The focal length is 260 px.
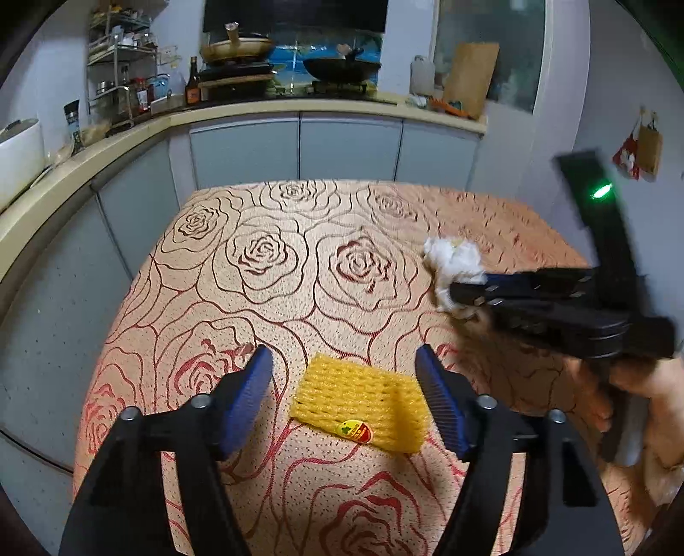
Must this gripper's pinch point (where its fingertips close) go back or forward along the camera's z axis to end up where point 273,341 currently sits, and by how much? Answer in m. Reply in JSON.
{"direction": "forward", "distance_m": 0.050}

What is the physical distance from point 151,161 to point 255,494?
78.6cm

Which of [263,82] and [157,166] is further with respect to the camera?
[263,82]

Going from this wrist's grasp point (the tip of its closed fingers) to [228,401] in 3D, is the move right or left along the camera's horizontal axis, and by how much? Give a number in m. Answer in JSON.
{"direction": "left", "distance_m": 0.038}

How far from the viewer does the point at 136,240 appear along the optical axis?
0.473m

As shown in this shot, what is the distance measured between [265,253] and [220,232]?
0.242 ft

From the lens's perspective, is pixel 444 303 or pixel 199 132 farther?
pixel 199 132

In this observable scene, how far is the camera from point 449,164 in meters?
0.936

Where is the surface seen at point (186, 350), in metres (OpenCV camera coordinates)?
(-0.114, 0.048, 0.166)

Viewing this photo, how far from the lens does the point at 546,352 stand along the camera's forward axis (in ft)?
0.601

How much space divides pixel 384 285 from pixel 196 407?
0.188 meters

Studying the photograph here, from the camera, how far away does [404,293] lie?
22.6 cm

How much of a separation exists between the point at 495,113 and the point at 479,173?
28.1cm

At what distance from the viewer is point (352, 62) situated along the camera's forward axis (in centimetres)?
69.5

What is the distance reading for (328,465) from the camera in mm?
121

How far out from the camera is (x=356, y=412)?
0.137 meters

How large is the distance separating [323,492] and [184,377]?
0.117 meters

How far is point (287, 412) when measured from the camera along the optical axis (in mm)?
144

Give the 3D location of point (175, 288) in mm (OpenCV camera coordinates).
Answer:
(-152, 4, 208)

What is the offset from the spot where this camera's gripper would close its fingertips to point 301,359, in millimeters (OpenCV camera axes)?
(-27, 16, 42)

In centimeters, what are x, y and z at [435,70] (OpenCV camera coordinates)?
(50.3, -114.4, 99.9)

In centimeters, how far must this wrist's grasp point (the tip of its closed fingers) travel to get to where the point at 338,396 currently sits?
3.3

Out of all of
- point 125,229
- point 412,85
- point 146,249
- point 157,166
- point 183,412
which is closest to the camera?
point 183,412

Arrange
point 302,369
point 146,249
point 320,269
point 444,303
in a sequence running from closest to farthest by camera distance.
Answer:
point 302,369
point 444,303
point 320,269
point 146,249

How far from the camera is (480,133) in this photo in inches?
33.60

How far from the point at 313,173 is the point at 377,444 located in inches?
34.37

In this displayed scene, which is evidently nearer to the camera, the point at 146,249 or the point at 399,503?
the point at 399,503
